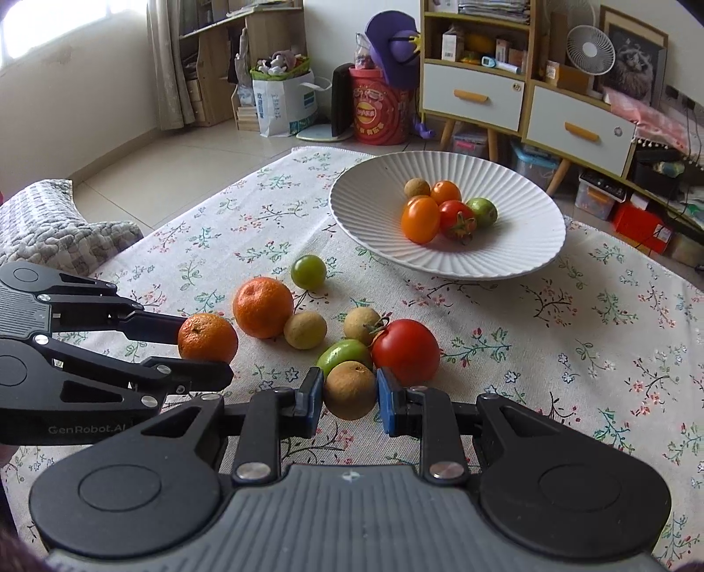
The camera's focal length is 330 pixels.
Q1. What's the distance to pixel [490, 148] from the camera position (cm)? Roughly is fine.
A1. 99cm

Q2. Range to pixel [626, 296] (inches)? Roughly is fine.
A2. 9in

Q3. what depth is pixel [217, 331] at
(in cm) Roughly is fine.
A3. 17cm

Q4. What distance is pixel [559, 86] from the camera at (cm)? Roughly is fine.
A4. 68cm

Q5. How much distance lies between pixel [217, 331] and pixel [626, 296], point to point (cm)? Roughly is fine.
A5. 34cm

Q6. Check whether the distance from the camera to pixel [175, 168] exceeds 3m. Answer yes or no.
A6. no

